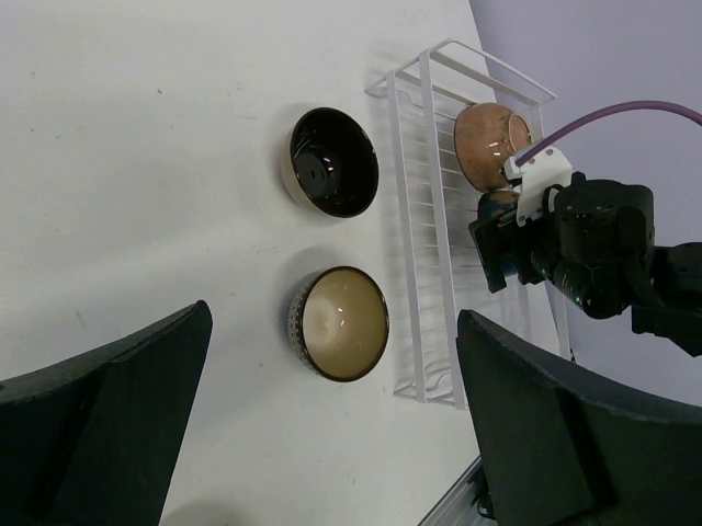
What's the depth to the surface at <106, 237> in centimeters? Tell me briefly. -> Close to 34.3 cm.
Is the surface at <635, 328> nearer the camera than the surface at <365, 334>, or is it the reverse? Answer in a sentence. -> The surface at <635, 328> is closer to the camera.
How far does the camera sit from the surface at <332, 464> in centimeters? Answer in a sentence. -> The camera is 46.0 cm from the surface at <332, 464>.
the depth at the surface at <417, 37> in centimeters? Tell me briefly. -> Close to 64.4 cm.
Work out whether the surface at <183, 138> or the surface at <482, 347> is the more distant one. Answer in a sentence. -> My answer is the surface at <183, 138>.
